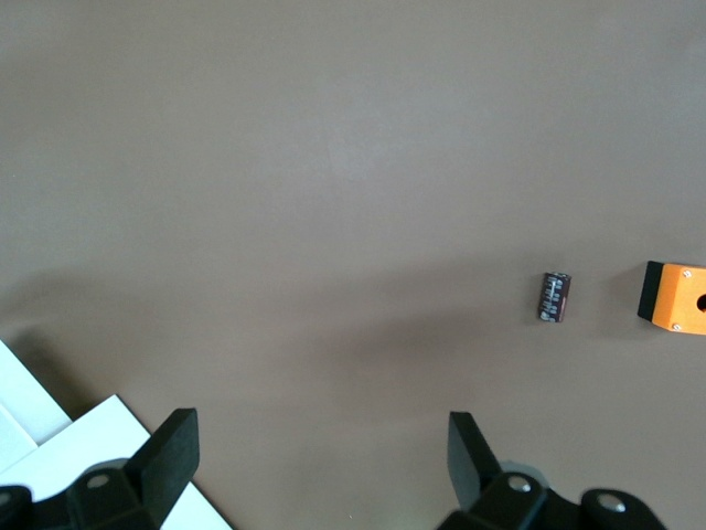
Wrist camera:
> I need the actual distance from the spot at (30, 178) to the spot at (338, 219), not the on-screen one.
43.1 cm
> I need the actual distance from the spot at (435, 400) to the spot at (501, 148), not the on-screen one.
35.2 cm
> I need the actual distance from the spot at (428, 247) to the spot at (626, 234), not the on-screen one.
25.6 cm
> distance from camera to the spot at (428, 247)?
56.8 cm
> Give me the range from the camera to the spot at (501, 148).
54.3 cm
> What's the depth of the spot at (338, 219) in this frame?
56.9 cm
